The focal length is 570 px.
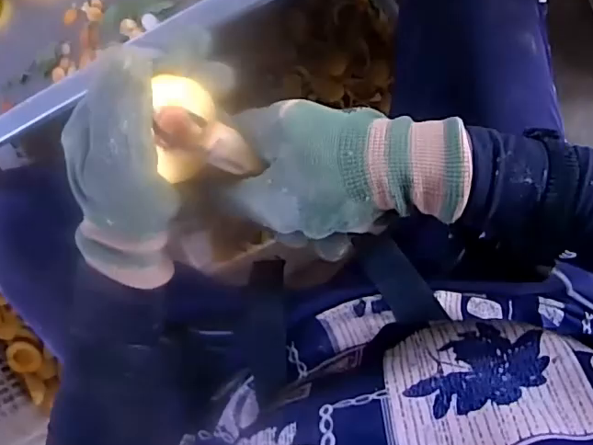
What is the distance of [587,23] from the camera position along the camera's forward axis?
77.4cm

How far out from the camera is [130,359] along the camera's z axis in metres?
0.311

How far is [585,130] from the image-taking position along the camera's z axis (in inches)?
31.95

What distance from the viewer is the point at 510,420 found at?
24.0 centimetres

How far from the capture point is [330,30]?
687 mm

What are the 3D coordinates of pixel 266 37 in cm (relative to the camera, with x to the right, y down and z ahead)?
(-3.6, -23.0, 67.9)

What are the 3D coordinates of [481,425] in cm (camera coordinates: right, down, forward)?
(8.9, 10.0, 25.0)

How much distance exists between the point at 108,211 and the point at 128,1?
255 mm

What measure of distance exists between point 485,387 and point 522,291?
0.182 metres

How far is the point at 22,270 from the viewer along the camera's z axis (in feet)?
1.479

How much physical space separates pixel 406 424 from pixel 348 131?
6.05 inches

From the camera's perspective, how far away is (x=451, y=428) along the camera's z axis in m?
0.259

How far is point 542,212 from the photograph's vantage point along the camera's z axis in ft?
0.894

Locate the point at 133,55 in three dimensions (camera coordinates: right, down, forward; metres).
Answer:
(-0.084, -0.085, 0.274)

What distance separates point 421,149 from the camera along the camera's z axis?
0.908 feet
